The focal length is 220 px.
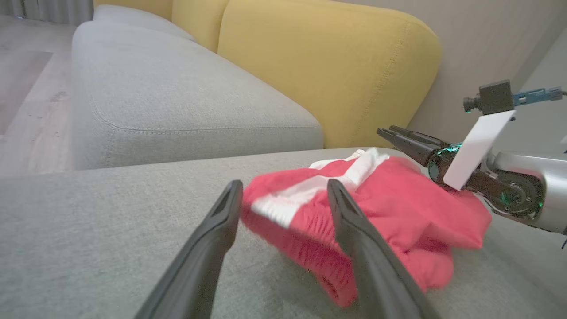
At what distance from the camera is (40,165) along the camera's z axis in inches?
24.57

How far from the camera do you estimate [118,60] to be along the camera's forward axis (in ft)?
1.672

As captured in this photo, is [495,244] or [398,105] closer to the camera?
[495,244]

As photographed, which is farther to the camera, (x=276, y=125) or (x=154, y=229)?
(x=276, y=125)

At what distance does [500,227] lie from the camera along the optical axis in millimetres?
325

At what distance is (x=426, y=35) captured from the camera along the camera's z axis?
1.875 ft

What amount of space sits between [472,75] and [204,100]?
80.1 centimetres

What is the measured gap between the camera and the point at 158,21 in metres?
1.553

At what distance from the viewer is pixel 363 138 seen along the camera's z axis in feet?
2.183

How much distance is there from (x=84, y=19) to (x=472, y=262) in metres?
3.669

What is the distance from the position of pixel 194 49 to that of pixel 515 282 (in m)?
1.074

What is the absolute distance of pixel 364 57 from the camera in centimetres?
59.0

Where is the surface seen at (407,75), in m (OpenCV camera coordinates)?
(0.346, -0.262, 0.592)

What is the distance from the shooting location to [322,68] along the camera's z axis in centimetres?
69.9

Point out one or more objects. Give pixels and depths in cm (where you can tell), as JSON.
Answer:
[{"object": "yellow backrest", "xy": [328, 66], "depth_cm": 68.2}, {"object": "garment", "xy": [398, 221]}]

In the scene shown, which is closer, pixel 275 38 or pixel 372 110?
pixel 372 110

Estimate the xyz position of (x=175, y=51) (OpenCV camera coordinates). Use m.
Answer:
(-0.364, -0.397, 0.716)

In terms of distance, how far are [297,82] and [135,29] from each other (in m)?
0.733
